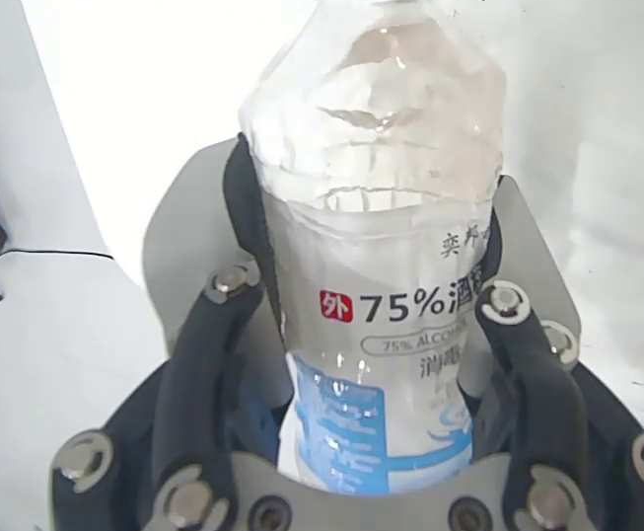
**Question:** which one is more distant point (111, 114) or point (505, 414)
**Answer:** point (111, 114)

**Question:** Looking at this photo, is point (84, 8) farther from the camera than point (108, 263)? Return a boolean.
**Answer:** false

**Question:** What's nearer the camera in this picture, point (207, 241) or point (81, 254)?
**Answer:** point (207, 241)

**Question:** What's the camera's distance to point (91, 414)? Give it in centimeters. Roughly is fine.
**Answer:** 216 cm

